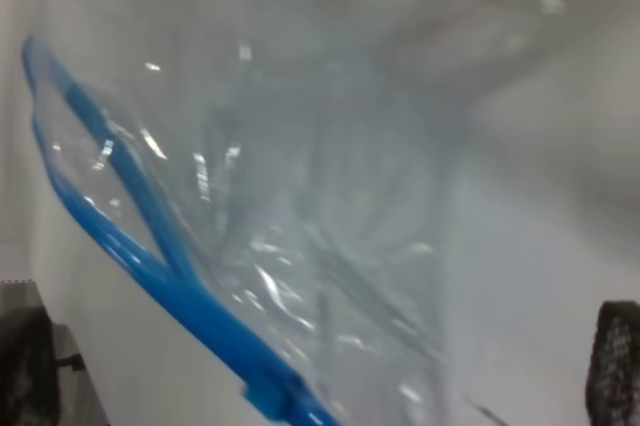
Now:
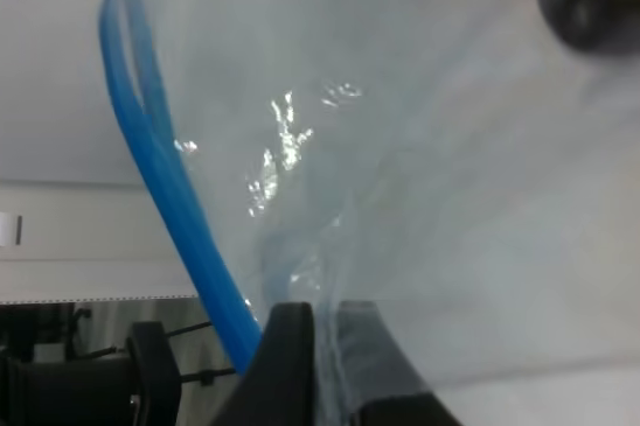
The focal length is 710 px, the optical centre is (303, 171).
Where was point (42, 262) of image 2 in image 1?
out of view
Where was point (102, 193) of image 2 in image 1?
out of view
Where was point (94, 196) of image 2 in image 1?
out of view
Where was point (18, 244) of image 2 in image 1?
out of view
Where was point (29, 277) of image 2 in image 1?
out of view
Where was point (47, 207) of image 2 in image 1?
out of view
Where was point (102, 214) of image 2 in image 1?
out of view
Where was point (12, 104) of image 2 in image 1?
out of view
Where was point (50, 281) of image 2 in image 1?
out of view
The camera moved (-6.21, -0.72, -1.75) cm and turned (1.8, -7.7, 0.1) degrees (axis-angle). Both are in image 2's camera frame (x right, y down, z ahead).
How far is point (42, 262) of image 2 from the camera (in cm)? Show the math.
In image 1: out of view, so can't triangulate
Estimated depth: about 152.7 cm
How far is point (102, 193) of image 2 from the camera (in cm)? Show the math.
In image 1: out of view, so can't triangulate
Estimated depth: about 144.0 cm
